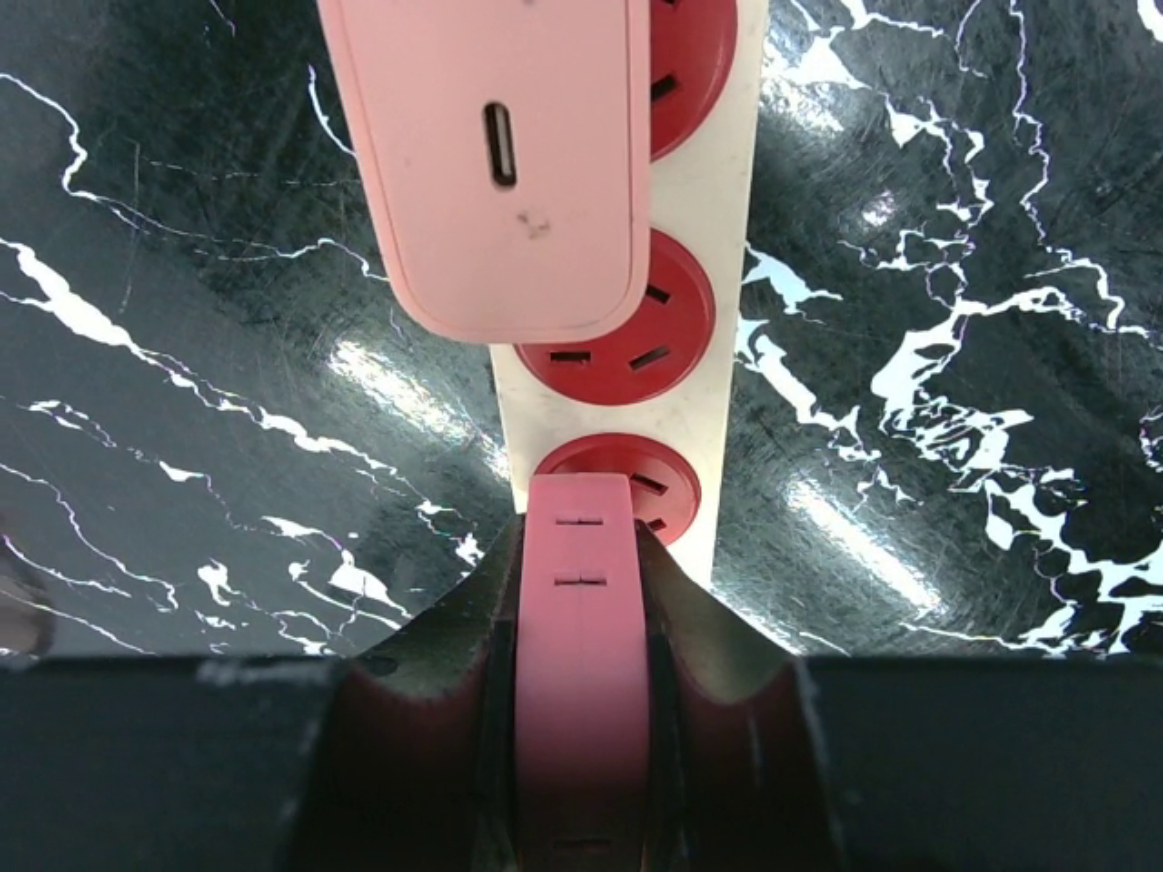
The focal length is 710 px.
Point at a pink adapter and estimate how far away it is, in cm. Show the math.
Pixel: (498, 113)
Opposite edges: (360, 171), (647, 171)
Size in the image = 647 − 360 = 287 px
Physical size ≈ 2.7 cm
Distance from the camera = focal length × physical size / size in the image = 710 × 2.7 / 287 = 6.7 cm
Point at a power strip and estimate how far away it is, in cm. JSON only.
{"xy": [700, 186], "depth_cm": 11.0}
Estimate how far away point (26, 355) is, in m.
0.175
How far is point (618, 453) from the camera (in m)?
0.143
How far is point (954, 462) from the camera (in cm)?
18.3
